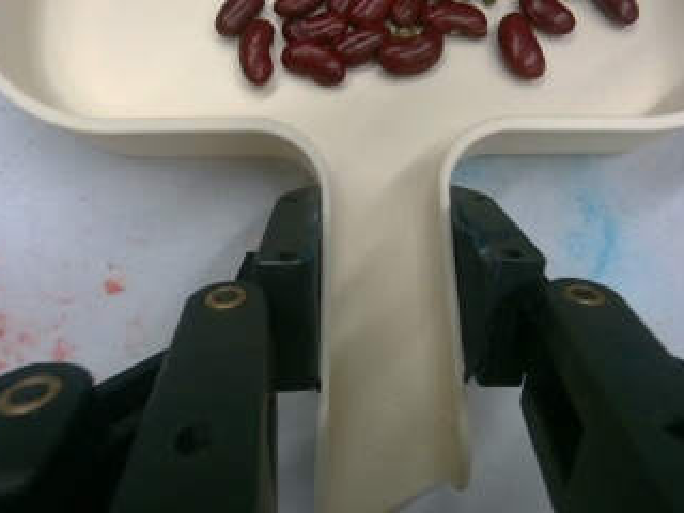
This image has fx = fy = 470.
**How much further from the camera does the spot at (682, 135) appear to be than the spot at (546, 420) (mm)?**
54 millimeters

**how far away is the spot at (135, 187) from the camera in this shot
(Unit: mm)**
115 millimeters

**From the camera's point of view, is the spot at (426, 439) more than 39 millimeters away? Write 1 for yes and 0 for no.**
1

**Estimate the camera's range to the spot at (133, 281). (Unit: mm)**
111 millimeters

